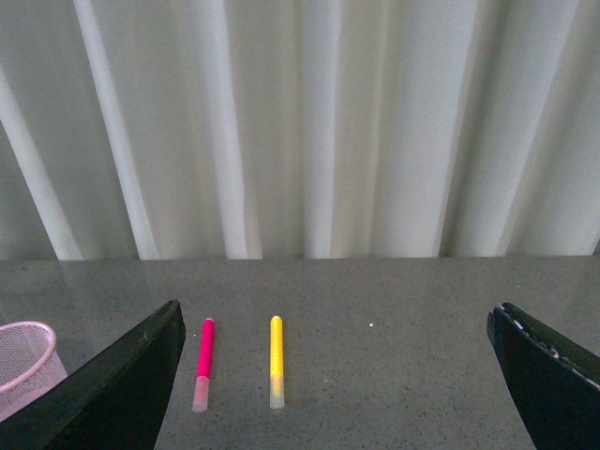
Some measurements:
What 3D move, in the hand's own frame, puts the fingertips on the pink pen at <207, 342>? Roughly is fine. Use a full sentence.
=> Using the gripper's own axes, the move from the fingertips to the pink pen at <207, 342> is 12 cm to the left, 29 cm down and 26 cm forward.
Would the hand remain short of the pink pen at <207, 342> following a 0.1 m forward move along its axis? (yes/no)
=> yes
